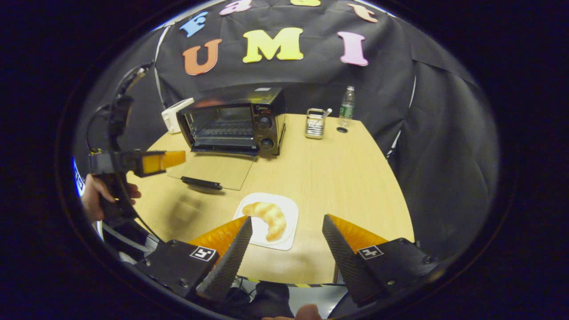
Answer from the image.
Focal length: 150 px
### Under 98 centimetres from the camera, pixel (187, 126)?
yes

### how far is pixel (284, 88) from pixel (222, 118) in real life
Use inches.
That's roughly 15.9 inches.

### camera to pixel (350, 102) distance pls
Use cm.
I'd estimate 54.5 centimetres.

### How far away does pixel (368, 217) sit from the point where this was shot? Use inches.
Maybe 10.8 inches.

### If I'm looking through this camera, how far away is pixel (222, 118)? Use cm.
Pixel (222, 118) sits about 57.0 centimetres away.

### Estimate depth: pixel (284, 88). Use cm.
Somewhere near 71.2 centimetres.

